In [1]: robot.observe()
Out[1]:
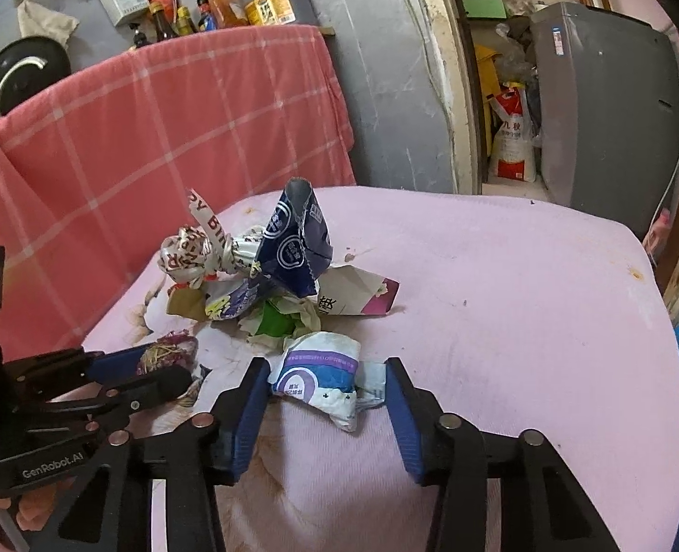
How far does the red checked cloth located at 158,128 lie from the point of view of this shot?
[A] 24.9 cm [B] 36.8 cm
[A]
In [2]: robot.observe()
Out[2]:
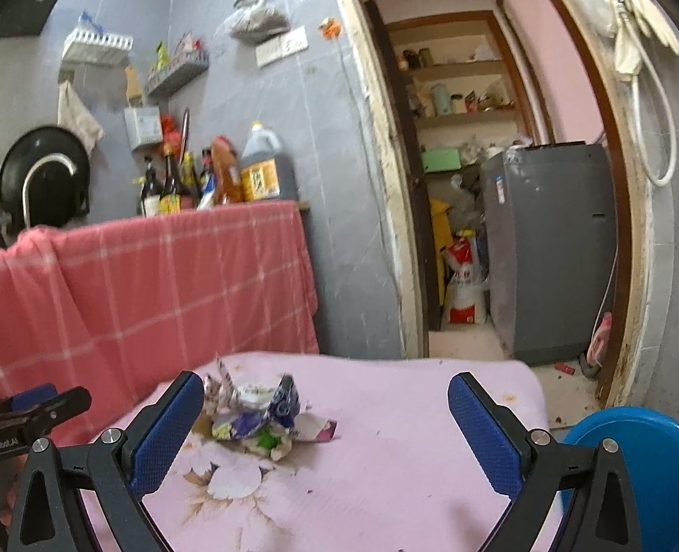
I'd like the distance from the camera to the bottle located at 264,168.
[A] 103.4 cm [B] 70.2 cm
[B]
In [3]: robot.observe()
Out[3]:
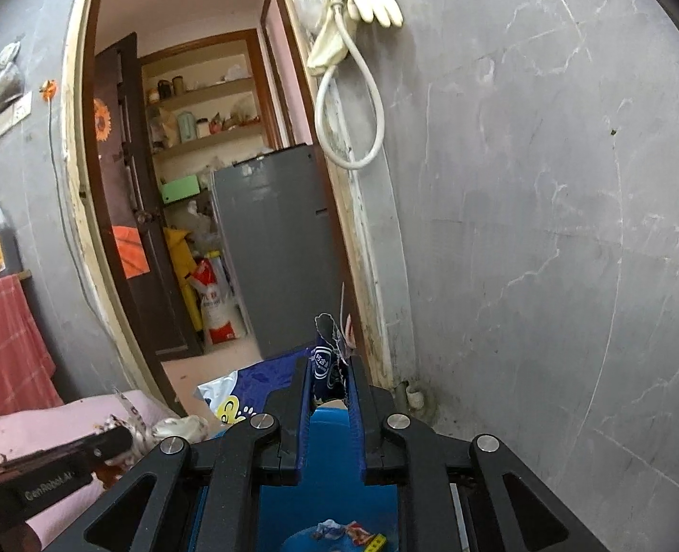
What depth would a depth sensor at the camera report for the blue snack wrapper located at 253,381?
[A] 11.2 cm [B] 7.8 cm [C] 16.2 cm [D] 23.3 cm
[C]
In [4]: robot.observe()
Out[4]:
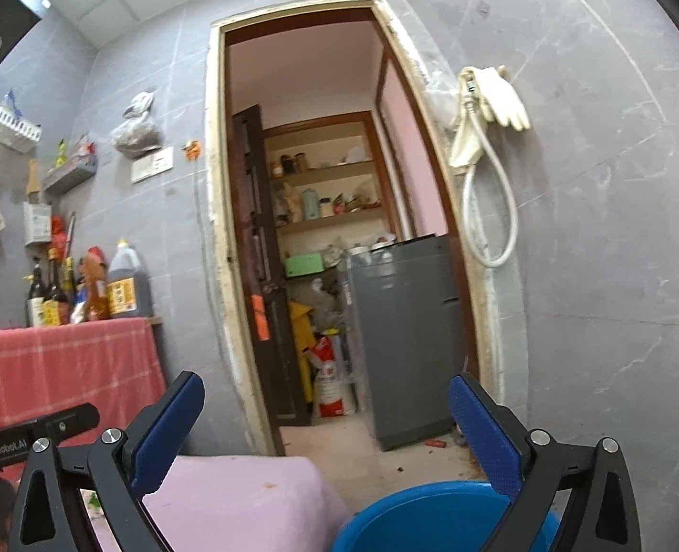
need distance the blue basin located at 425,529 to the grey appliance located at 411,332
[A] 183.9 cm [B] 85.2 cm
[B]
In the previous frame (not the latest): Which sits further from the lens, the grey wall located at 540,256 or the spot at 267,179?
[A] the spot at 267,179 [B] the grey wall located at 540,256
[A]
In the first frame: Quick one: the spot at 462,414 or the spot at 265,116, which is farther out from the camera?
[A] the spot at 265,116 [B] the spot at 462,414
[A]
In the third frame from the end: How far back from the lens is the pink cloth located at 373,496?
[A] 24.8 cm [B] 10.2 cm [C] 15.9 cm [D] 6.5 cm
[C]
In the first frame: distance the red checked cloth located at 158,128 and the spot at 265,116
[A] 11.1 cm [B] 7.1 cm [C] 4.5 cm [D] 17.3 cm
[D]
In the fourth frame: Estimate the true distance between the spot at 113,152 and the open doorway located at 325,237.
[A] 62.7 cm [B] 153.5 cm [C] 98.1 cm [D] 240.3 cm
[B]
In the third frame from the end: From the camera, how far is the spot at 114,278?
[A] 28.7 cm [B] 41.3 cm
[A]
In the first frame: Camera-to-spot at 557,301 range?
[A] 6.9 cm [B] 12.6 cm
[B]
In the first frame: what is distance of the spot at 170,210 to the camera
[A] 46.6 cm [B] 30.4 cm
[B]
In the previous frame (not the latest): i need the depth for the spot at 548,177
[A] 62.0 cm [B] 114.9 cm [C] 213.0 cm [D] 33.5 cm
[D]
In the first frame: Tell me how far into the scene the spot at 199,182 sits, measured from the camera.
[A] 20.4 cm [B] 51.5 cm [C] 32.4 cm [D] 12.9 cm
[C]
